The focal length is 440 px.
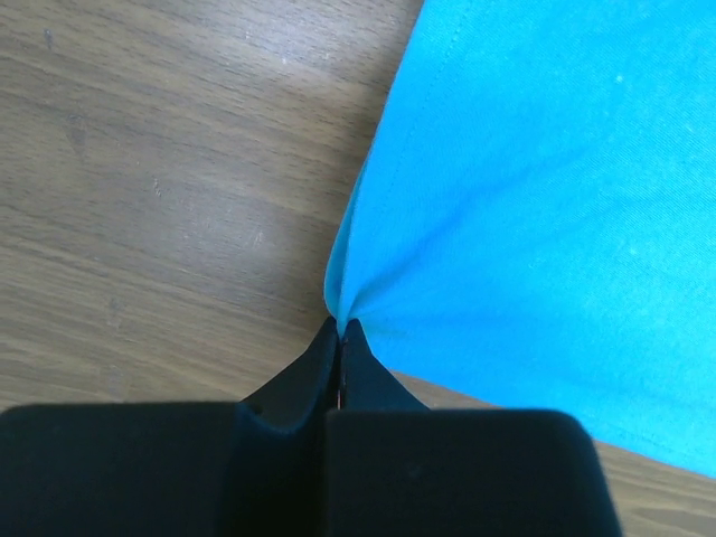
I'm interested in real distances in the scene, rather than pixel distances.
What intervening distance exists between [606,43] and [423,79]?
0.06 metres

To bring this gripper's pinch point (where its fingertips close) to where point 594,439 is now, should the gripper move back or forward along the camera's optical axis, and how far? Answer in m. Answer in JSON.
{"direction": "forward", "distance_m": 0.030}

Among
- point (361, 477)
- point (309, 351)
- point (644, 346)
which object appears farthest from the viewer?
point (644, 346)

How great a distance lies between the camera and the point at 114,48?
12.3cm

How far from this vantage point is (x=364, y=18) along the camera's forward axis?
0.12 meters

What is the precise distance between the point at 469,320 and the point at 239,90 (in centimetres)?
10.7

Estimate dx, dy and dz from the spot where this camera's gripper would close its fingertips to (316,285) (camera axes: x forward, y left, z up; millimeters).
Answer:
(1, 9, 15)

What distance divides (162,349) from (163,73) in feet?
0.30

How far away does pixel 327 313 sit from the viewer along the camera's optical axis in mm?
155

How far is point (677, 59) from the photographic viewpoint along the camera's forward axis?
0.424ft

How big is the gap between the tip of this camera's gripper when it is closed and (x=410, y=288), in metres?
0.03

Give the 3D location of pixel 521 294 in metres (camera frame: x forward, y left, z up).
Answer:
(0.156, -0.058, -0.007)

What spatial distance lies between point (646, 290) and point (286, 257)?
12.9cm

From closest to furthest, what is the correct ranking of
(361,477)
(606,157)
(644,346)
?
(361,477)
(606,157)
(644,346)

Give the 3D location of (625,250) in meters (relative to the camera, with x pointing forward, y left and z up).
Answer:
(0.152, -0.093, 0.008)

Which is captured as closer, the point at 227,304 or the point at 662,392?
the point at 227,304

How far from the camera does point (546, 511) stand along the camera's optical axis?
0.03 metres

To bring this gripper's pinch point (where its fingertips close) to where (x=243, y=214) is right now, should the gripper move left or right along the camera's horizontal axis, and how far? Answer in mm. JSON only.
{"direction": "left", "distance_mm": 31}

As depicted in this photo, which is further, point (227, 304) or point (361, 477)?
point (227, 304)

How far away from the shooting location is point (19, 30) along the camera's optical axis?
0.396 feet

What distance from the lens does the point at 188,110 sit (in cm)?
12.9

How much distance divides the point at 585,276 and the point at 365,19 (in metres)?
0.11

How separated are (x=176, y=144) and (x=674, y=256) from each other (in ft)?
0.56

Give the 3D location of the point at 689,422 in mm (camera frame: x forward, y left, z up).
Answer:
(176, -134, -60)

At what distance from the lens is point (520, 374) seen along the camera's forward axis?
0.17 m

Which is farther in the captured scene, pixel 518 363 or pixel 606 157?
pixel 518 363

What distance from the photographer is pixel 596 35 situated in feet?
0.41
